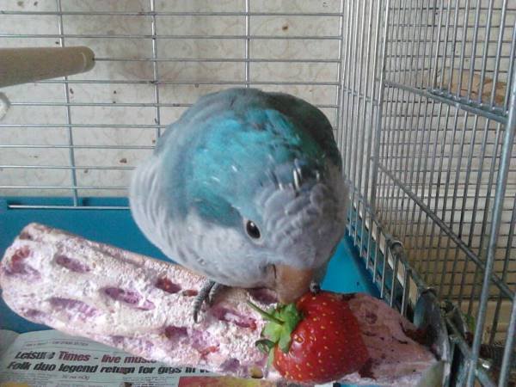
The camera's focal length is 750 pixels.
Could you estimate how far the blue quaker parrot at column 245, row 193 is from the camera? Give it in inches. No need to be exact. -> ~10 in
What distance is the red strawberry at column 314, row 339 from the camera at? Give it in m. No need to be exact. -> ~0.28 m
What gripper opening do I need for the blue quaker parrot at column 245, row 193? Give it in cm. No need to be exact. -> ~7 cm
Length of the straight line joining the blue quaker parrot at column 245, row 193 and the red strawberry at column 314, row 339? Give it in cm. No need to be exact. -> ~7 cm
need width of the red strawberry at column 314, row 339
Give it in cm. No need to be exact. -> ~4 cm
